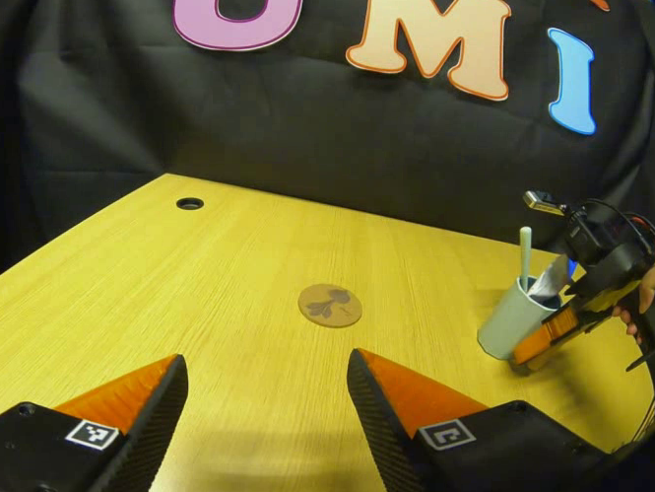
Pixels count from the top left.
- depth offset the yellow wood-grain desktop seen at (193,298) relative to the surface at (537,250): -354mm
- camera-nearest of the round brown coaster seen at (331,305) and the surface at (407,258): The round brown coaster seen at (331,305)
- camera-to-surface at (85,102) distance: 463mm
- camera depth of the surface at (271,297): 387mm
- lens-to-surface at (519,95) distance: 506mm
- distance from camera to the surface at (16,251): 505mm
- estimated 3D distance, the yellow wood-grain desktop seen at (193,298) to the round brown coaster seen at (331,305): 170mm
